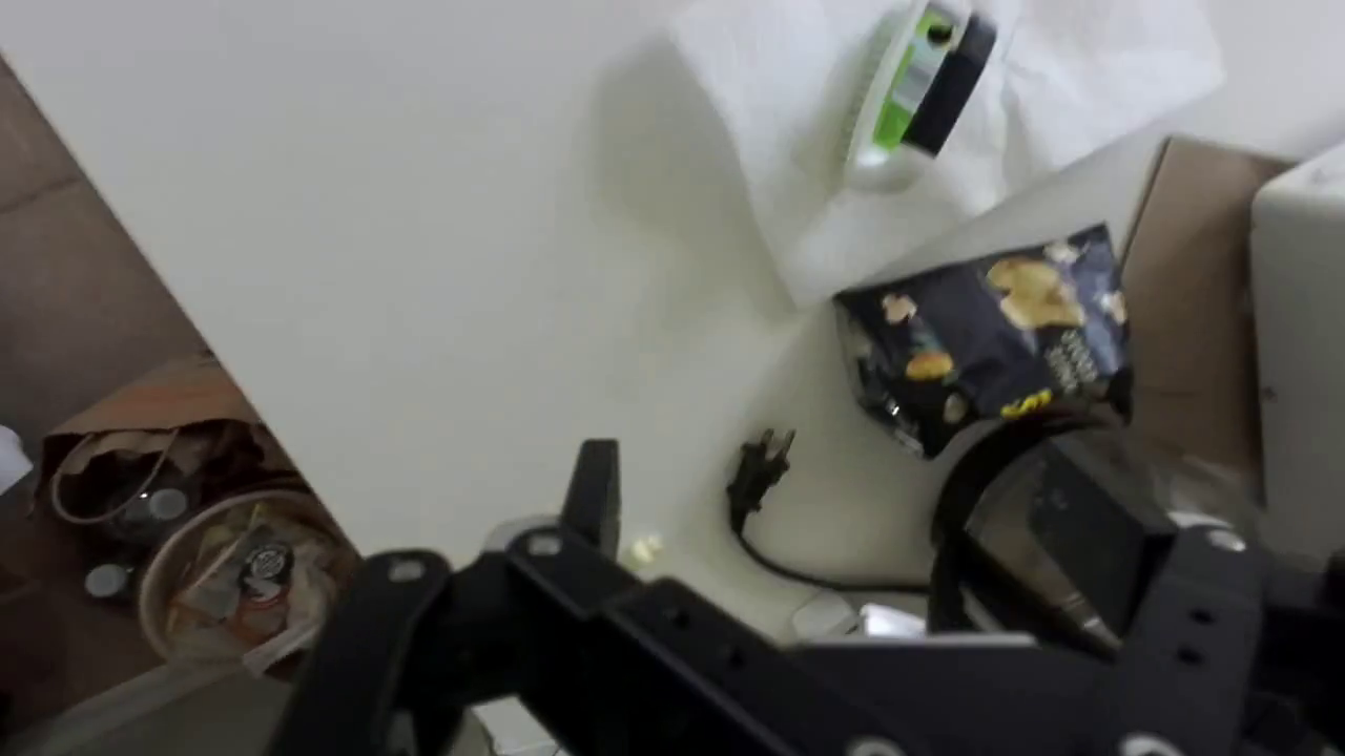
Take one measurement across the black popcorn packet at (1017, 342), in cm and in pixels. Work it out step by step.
Actual size ≈ 15.8 cm
Endpoints: (851, 378), (1126, 319)
Size in pixels = √((1126 − 851)² + (378 − 319)²) = 281 px
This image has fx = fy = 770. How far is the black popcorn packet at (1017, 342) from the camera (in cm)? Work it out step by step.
Depth = focal length × actual size / size in pixels = 770 × 15.8 / 281 = 43.3 cm
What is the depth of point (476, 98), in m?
0.38
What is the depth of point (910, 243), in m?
0.43
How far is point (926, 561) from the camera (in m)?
0.55
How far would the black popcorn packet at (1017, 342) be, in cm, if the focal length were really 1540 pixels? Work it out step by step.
Depth = focal length × actual size / size in pixels = 1540 × 15.8 / 281 = 86.6 cm
